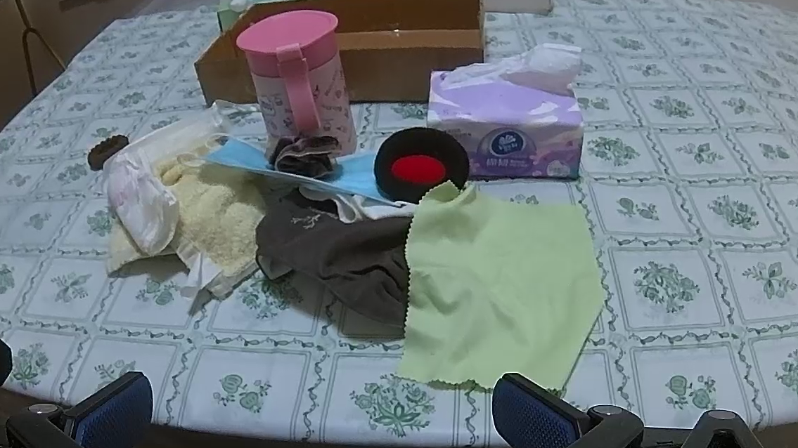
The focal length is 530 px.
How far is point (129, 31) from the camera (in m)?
0.943
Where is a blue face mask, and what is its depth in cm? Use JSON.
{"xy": [356, 170], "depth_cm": 46.5}
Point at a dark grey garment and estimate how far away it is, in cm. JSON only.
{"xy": [356, 262], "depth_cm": 36.3}
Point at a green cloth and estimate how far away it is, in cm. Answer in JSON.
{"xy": [505, 281], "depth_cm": 36.5}
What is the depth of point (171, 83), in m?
0.720
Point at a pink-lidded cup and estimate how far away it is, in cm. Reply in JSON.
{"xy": [290, 49], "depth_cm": 41.5}
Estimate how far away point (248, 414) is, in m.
0.333
